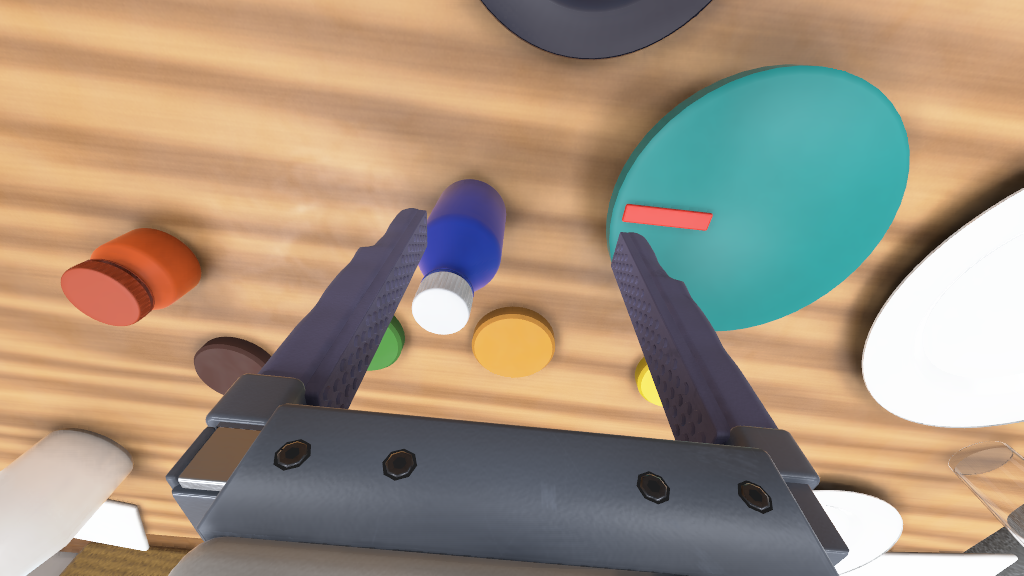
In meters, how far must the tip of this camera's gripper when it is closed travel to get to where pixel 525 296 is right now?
0.171

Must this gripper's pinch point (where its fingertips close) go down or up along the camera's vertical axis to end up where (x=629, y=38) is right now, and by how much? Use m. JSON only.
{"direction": "up", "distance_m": 0.120}

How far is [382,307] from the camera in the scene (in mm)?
114

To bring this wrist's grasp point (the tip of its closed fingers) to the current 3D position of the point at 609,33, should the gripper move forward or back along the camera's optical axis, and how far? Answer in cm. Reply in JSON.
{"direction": "forward", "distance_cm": 5.2}

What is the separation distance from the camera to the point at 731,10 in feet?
0.732

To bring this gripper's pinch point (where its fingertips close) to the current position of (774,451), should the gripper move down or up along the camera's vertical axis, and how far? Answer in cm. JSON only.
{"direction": "down", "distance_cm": 5.3}

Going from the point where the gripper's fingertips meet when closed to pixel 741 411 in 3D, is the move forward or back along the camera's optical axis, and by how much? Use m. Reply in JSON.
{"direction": "back", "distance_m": 0.083}

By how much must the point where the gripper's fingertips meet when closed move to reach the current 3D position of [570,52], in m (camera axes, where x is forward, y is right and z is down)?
(0.057, 0.030, -0.115)

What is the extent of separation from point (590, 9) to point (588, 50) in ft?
0.064

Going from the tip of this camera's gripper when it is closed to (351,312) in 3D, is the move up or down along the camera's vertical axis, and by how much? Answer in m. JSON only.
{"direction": "down", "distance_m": 0.028}

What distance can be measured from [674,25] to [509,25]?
0.301 ft

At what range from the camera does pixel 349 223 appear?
0.303 meters

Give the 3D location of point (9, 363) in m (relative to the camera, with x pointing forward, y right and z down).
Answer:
(0.402, -0.522, 0.078)

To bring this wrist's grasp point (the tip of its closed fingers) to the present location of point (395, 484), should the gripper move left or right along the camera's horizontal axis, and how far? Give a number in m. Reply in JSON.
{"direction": "left", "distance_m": 0.020}

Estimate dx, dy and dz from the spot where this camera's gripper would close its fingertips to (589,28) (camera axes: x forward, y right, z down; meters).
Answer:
(0.051, 0.039, -0.125)

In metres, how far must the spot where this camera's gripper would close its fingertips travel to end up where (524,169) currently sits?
0.126

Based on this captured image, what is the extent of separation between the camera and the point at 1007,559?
53.9 cm

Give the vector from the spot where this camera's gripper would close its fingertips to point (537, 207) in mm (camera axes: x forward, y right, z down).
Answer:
(124, 15, -39)

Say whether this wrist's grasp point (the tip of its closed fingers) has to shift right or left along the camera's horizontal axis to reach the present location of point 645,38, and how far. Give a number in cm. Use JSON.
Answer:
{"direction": "right", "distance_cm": 7.1}
